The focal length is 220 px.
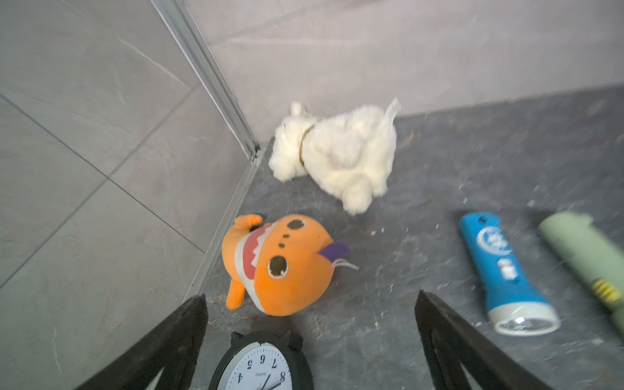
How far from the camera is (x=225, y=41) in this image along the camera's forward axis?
1.441ft

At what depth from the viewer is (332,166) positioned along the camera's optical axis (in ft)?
1.075

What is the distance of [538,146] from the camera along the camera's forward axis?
1.075ft

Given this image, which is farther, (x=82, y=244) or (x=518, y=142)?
(x=518, y=142)

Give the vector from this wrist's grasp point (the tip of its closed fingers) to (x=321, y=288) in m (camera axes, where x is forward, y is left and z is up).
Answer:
(0.157, -0.011, -0.060)

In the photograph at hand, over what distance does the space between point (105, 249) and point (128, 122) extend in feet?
0.591

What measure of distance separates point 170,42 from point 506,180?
0.603 m

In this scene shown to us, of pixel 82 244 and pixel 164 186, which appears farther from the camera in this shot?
pixel 164 186

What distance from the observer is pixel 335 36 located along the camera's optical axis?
0.399 m

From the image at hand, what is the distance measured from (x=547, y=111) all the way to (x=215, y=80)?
2.039 ft

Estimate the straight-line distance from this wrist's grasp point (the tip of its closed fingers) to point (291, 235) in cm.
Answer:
16.0

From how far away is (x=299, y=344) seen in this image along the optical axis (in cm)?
25.3

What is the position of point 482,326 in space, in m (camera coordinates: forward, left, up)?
(0.221, -0.173, -0.133)

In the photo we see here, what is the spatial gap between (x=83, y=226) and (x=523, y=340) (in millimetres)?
512

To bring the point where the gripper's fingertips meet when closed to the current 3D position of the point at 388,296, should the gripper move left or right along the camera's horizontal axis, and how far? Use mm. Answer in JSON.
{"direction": "right", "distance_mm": 93}

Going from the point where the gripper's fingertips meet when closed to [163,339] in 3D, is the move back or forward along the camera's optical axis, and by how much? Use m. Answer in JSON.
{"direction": "back", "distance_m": 0.023}

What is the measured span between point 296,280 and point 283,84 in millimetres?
394

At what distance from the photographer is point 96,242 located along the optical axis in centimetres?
29.4

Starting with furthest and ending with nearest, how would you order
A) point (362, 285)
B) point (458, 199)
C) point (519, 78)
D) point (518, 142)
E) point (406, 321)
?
point (519, 78)
point (518, 142)
point (458, 199)
point (362, 285)
point (406, 321)

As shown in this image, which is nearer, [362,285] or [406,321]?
[406,321]

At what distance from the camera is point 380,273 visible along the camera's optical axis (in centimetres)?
28.3

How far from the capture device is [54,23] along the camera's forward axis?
0.269 m

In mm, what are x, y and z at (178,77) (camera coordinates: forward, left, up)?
(422, 258, 196)

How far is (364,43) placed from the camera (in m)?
0.397

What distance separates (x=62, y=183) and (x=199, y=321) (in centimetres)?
31.9

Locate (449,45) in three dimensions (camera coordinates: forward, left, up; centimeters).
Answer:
(37.6, -23.8, 22.7)

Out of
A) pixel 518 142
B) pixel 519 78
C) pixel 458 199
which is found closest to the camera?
pixel 458 199
